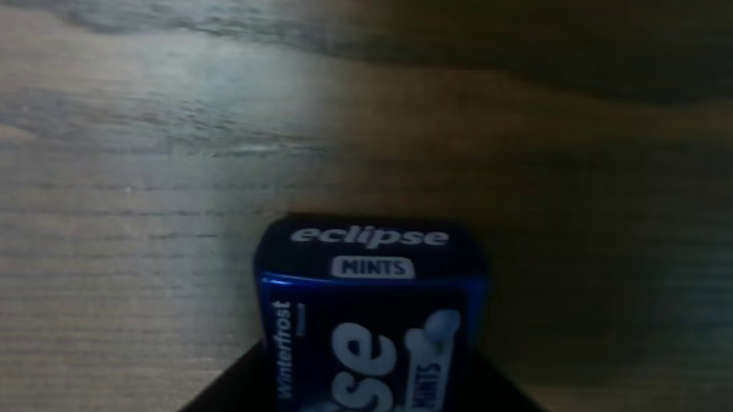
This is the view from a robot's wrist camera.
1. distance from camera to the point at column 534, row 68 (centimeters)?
7.0
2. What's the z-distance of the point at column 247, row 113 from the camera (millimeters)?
72
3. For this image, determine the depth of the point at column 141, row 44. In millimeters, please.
68
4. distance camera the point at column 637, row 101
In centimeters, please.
7.3
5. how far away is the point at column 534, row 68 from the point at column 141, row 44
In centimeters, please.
6.8
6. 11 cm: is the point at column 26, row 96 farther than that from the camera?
Nope
